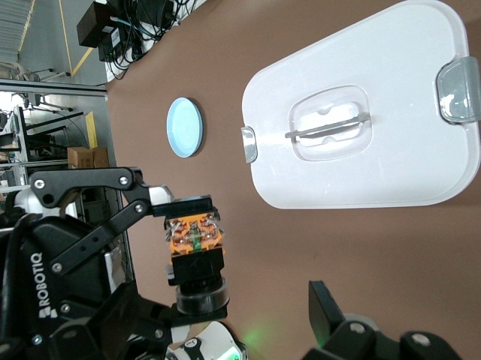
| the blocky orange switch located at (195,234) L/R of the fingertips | left |
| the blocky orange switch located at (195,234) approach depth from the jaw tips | 0.020 m |
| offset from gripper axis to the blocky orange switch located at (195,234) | 0.018 m left and 0.024 m up |
